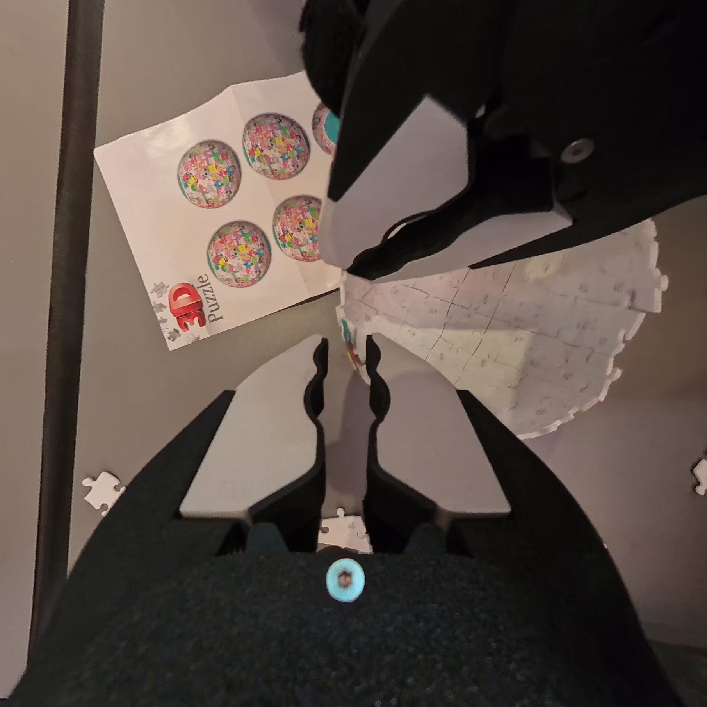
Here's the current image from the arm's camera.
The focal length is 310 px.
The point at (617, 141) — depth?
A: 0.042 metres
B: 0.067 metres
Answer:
B
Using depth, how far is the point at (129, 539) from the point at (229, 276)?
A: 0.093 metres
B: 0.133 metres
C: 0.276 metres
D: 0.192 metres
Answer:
D
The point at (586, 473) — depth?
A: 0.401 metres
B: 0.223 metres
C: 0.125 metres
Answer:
B
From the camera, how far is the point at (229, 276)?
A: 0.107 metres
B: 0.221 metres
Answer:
B
